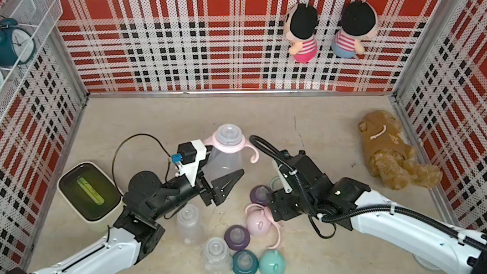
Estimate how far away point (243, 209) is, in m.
0.94
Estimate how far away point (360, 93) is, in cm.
127.7
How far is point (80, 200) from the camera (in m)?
0.90
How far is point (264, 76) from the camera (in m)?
1.26
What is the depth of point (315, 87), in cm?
127.9
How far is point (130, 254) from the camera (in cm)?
58.3
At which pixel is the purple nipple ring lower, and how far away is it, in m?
(237, 236), 0.875 m
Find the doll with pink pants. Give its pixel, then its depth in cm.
(300, 26), 96.5 cm
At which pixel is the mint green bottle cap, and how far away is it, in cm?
(272, 265), 80.7 cm
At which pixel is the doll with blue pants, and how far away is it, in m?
(359, 19), 0.937 m
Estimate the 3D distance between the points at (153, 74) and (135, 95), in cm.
11.9
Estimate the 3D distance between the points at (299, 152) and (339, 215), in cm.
16.5
